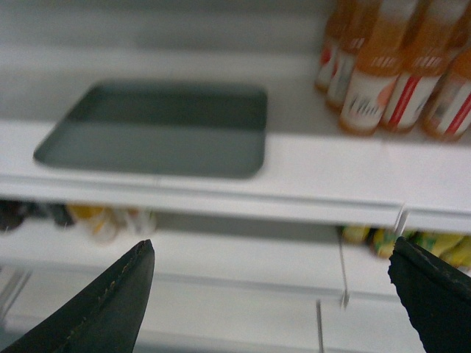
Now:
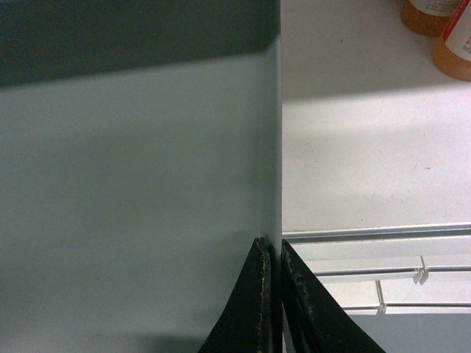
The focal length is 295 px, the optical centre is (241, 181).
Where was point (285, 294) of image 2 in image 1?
on the gripper
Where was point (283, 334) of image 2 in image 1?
on the gripper
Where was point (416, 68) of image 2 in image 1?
[326, 126]
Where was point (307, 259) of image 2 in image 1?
[244, 203]
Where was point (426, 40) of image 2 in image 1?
[334, 115]
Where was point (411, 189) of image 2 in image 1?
[308, 177]
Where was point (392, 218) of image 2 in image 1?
[294, 188]
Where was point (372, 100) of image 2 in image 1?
[297, 136]
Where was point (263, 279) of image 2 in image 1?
on the gripper
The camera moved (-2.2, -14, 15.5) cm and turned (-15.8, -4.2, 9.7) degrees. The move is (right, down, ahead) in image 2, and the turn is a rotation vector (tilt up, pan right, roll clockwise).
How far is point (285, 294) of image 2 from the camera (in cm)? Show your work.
In image 1: it moves with the camera, so can't triangulate
Depth by eye ≈ 8.2 cm
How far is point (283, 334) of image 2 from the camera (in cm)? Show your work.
In image 1: it moves with the camera, so can't triangulate
Depth by eye ≈ 8.4 cm
